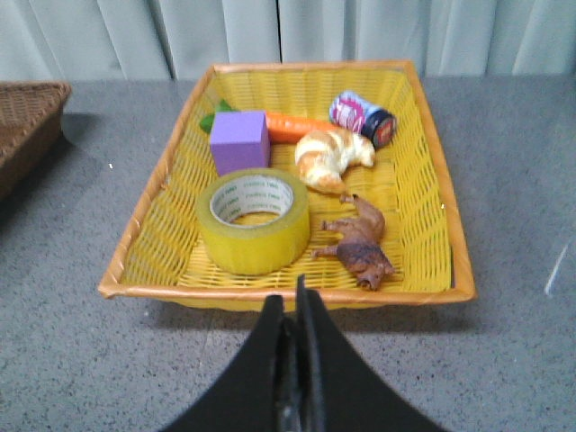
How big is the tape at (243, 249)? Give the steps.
Physical size ≈ 10.3 cm
Edge pixels: (198, 226), (309, 217)
Apparent size = sqrt((309 - 198)^2 + (226 - 217)^2) = 111 px
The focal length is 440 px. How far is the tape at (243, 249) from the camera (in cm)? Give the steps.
Depth = focal length * physical size / apparent size = 440 * 10.3 / 111 = 40.8 cm
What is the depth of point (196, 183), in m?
0.507
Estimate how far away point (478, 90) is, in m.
0.686
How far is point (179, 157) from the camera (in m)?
0.507
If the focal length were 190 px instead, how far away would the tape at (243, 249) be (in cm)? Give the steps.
Depth = focal length * physical size / apparent size = 190 * 10.3 / 111 = 17.6 cm
